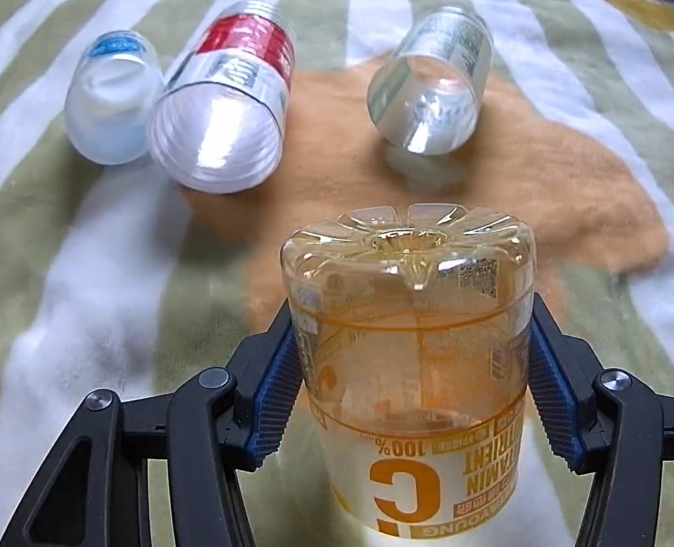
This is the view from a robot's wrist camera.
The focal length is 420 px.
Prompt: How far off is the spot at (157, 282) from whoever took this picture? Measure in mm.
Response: 153

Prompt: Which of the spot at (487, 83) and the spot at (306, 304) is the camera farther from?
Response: spot at (487, 83)

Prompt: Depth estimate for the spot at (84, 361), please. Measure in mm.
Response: 129

